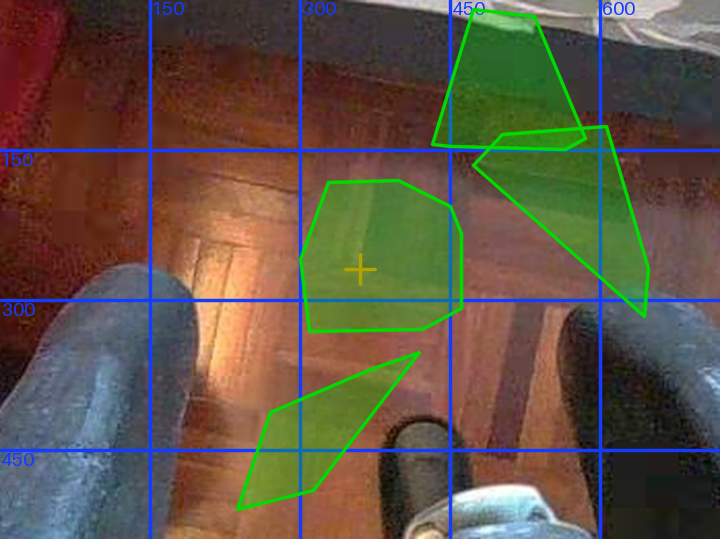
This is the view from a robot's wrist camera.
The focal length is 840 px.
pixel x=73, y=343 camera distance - 7.5 cm
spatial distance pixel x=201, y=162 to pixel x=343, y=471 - 27.2 cm
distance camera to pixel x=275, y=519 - 65.5 cm
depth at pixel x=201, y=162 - 67.0 cm
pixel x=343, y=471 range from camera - 65.6 cm
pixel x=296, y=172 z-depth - 66.8 cm
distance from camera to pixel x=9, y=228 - 67.3 cm
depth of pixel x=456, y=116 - 66.7 cm
